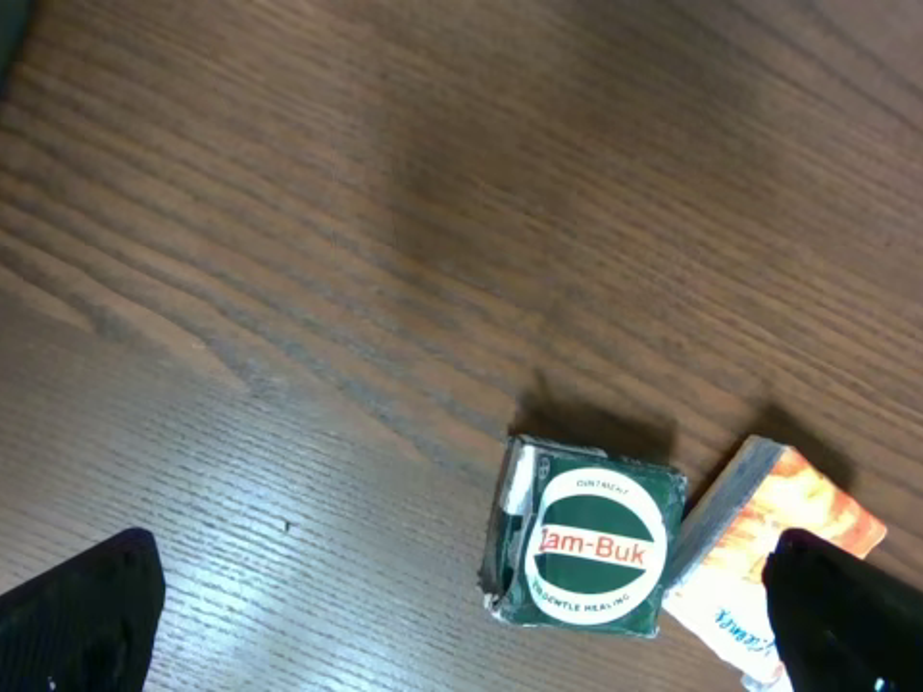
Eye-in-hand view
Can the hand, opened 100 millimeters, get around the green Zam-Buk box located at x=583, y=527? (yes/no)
yes
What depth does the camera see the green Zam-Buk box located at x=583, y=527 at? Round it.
About 21 centimeters from the camera.
